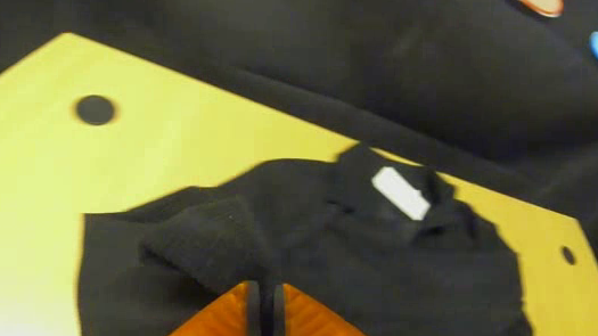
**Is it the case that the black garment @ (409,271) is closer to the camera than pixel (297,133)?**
Yes.

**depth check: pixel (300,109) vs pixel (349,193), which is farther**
Pixel (300,109).

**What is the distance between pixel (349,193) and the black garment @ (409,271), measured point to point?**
12.5 centimetres.

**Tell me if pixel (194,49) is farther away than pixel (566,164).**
No.

